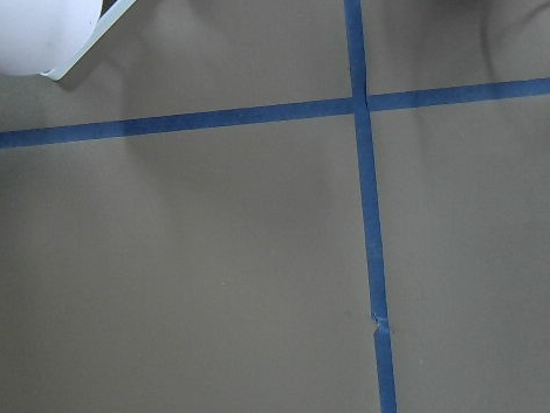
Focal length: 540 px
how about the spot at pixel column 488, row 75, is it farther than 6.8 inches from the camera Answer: yep
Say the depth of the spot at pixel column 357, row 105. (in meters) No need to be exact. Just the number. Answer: 0.33
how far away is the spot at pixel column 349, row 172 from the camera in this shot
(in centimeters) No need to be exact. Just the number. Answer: 33
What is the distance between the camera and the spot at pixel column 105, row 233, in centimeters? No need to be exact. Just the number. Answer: 34
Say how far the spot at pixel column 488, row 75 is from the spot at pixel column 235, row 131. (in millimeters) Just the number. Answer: 156
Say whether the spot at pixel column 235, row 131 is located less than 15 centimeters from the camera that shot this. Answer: nope
